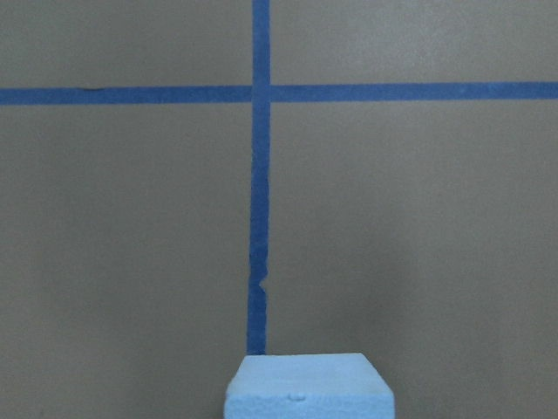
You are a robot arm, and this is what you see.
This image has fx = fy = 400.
Question: Is pixel (412,322) out past 9.2 centimeters from the camera?
Answer: Yep.

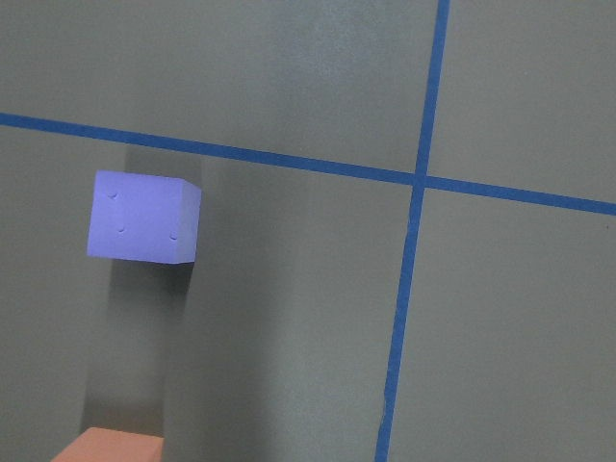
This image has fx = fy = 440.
Question: Is pixel (452,271) out past 20 centimeters from the camera?
Answer: Yep.

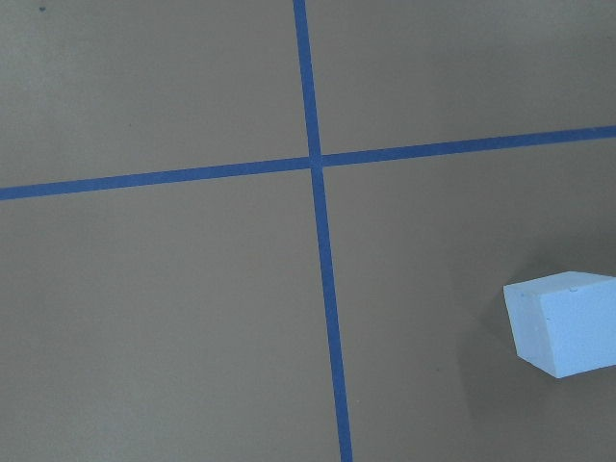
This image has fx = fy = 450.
Question: Is pixel (329,44) out past 30 centimeters from the camera?
Answer: Yep.

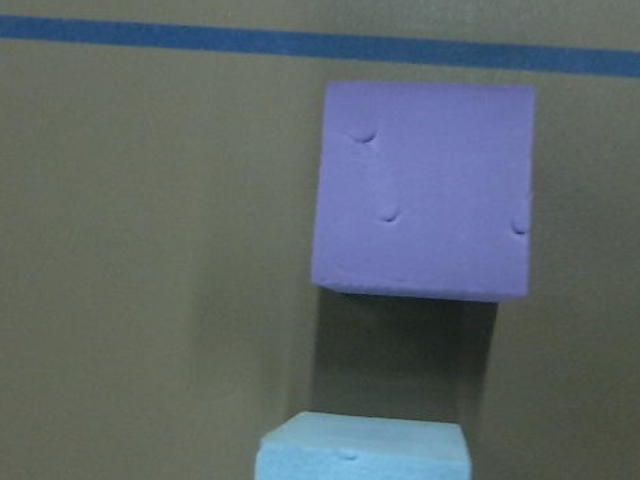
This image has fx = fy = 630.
Question: Is pixel (303,244) out past 9.9 centimeters from the camera?
Answer: Yep.

